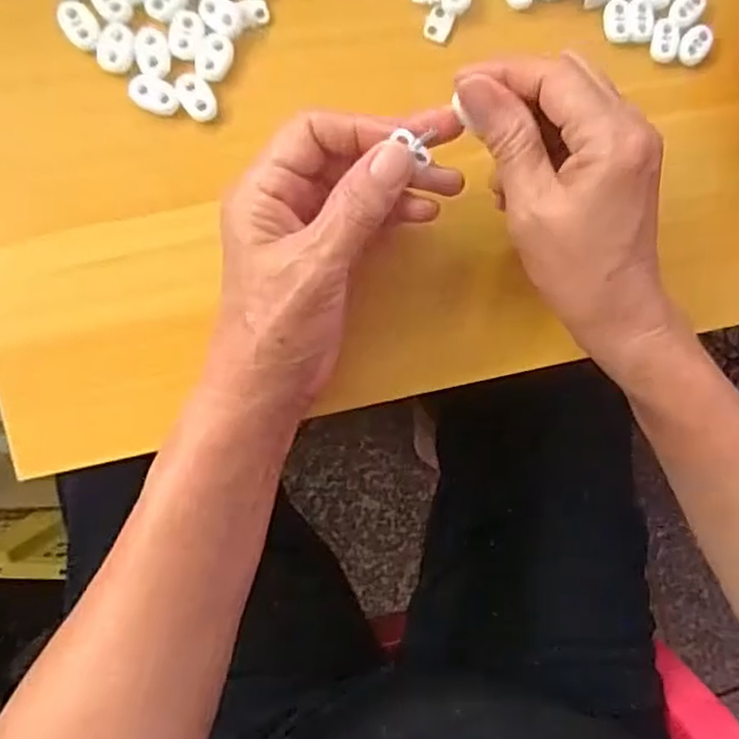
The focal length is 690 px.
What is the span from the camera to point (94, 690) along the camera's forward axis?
0.289 metres

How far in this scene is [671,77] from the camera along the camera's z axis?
358 mm

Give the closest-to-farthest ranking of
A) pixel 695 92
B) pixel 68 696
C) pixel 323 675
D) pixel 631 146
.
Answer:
pixel 631 146, pixel 68 696, pixel 695 92, pixel 323 675

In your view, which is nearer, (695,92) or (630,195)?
(630,195)

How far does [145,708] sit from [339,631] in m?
0.232

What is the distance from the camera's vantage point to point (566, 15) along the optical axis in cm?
35.8

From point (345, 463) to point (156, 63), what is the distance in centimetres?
59.4

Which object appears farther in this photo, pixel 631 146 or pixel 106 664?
pixel 106 664

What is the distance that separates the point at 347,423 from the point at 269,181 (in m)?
0.608

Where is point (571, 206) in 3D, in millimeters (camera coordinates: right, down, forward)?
(84, -66, 274)

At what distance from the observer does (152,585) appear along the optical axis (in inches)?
11.78

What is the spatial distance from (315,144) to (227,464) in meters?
0.140

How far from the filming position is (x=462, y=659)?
0.475 metres

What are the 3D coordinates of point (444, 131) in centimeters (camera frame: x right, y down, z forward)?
(3.4, -10.3, 30.0)

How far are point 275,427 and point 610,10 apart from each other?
0.910 ft

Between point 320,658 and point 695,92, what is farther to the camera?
point 320,658

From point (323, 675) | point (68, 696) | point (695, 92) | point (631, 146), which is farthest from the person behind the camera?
point (323, 675)

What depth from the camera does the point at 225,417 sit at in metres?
0.301

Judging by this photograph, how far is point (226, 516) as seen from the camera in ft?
1.010

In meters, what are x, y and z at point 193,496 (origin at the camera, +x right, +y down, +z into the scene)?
(-0.072, 0.054, 0.301)

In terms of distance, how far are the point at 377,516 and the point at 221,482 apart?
593mm

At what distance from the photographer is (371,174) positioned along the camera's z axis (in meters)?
0.284

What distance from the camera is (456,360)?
1.190ft
